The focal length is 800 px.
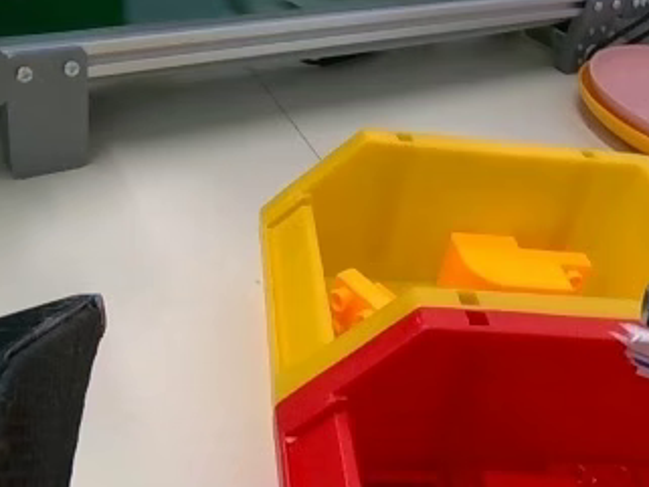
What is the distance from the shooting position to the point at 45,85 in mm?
383

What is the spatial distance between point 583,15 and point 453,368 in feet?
1.595

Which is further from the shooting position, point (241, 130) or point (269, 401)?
point (241, 130)

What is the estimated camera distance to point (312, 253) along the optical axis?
0.319 m

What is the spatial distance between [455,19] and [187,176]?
24.4cm

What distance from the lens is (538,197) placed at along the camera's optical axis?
1.209 ft

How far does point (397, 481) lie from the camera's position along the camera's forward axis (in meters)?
0.264

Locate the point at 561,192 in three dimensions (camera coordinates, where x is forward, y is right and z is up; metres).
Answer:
(0.369, 0.108, 0.023)

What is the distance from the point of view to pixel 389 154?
0.342m

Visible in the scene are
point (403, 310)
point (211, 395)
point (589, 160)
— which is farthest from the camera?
point (589, 160)

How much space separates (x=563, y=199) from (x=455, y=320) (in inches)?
6.03

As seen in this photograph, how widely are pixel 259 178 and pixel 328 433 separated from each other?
0.222 meters

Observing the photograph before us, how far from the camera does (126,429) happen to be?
28.8cm

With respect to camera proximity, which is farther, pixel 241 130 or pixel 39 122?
pixel 241 130

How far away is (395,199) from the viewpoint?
1.168 ft

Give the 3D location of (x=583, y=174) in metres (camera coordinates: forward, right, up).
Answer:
(0.366, 0.117, 0.031)

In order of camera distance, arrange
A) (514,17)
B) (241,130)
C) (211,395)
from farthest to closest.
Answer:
(514,17), (241,130), (211,395)

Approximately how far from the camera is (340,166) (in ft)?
1.122

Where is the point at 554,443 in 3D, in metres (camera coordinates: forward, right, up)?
(0.272, 0.078, -0.068)

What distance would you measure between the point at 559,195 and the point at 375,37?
0.201 m

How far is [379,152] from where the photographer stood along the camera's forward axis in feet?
1.119

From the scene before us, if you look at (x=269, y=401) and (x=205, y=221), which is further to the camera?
(x=205, y=221)

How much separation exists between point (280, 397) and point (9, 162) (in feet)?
0.706
